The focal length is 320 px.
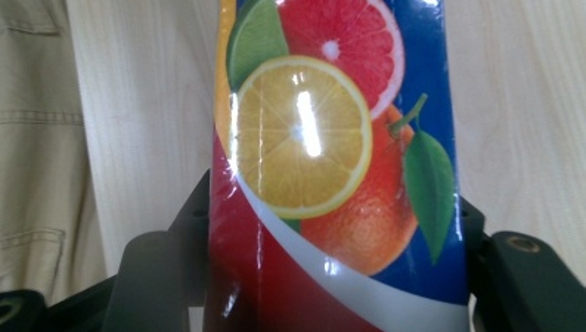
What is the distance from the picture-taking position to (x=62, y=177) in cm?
25.2

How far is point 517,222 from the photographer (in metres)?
0.190

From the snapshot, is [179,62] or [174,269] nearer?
[174,269]

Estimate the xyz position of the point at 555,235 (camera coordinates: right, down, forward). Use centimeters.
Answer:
(15.3, 4.0, 18.9)

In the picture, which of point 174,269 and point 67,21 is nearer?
point 174,269

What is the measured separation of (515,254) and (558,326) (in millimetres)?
17

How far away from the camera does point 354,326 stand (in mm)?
57

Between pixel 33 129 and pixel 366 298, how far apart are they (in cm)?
28.9

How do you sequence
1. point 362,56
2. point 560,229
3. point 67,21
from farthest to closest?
point 67,21, point 560,229, point 362,56

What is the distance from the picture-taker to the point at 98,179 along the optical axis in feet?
0.648

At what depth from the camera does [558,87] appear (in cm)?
19.8

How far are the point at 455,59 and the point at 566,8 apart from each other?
0.250ft

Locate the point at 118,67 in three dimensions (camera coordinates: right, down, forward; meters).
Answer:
(-0.113, -0.064, 0.205)

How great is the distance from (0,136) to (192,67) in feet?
0.526

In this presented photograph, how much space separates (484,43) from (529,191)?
94 mm

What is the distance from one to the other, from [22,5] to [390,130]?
12.97 inches

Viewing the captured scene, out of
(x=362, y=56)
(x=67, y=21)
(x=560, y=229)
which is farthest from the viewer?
(x=67, y=21)

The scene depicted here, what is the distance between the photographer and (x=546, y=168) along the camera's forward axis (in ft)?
0.632

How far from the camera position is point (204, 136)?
0.199 meters

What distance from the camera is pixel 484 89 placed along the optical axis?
0.199 meters

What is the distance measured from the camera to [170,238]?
67mm

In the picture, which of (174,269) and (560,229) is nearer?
(174,269)

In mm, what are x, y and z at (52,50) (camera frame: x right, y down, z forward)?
(-201, -96, 261)
